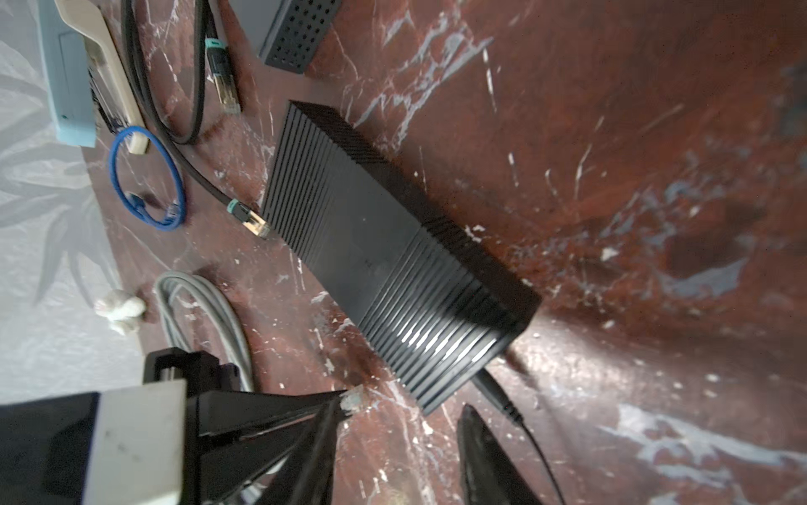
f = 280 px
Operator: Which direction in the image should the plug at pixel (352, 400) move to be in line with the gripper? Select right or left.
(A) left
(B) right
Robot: B
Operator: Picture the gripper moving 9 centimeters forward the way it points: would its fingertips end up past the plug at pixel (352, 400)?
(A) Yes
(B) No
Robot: A
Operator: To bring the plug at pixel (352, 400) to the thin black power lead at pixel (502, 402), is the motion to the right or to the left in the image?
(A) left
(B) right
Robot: B
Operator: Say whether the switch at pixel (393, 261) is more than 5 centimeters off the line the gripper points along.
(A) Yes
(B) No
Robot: B
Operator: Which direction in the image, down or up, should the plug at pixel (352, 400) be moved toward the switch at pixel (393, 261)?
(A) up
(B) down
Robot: A
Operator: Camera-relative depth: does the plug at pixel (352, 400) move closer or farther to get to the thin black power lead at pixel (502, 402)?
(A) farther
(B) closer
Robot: B
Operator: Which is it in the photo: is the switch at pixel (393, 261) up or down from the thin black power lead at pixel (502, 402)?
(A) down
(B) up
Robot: B
